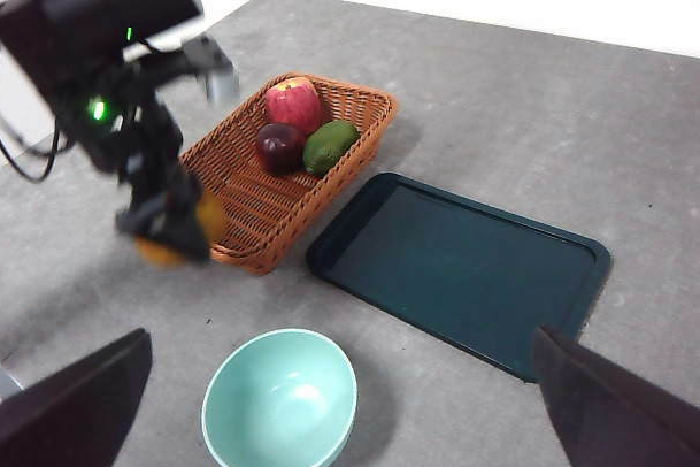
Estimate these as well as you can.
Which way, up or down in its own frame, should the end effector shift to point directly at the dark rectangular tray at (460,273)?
Down
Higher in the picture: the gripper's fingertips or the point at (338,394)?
The gripper's fingertips
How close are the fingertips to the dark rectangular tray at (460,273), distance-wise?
Approx. 39.8 centimeters
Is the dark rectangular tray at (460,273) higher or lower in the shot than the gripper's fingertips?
Higher
